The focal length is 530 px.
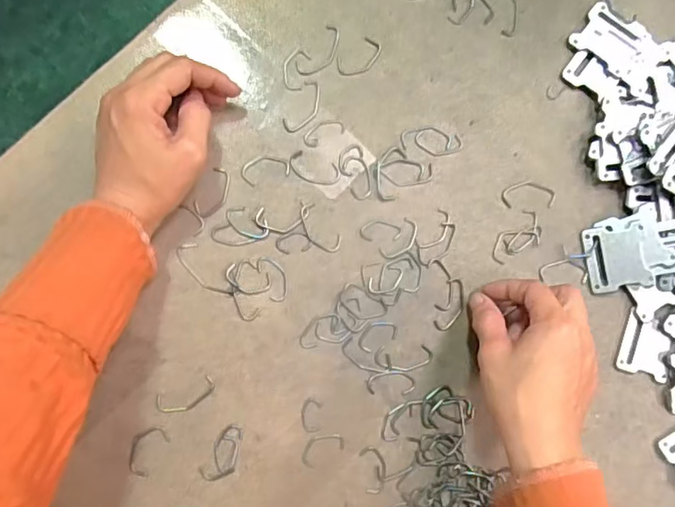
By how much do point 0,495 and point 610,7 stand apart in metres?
0.499

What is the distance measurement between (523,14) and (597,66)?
70mm

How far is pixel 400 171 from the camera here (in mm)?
392

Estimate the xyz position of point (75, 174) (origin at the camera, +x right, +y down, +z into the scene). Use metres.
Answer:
(-0.180, -0.054, 0.365)

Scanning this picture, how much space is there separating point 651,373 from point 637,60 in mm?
243

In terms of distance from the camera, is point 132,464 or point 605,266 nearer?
point 132,464

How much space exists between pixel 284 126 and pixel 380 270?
0.125m

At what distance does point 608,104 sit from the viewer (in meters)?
0.405

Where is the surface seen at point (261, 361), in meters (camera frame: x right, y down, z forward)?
(-0.054, 0.076, 0.374)

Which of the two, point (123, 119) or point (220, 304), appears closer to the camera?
point (123, 119)

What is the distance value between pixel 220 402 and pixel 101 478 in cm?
9.0

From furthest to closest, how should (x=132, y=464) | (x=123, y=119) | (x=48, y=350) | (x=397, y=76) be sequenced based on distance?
(x=397, y=76), (x=132, y=464), (x=123, y=119), (x=48, y=350)

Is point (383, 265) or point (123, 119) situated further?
point (383, 265)

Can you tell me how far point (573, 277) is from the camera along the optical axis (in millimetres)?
410

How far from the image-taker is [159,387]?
0.363m

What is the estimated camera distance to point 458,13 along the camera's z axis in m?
0.406

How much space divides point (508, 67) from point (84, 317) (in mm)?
344

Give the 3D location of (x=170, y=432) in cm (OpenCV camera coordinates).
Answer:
(-11.4, 12.2, 36.1)

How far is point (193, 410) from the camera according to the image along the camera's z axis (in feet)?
1.196

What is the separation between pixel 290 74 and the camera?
38.6 centimetres

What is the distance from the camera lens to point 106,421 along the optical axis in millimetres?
356

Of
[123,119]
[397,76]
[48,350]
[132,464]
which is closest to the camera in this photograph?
[48,350]

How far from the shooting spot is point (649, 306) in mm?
409
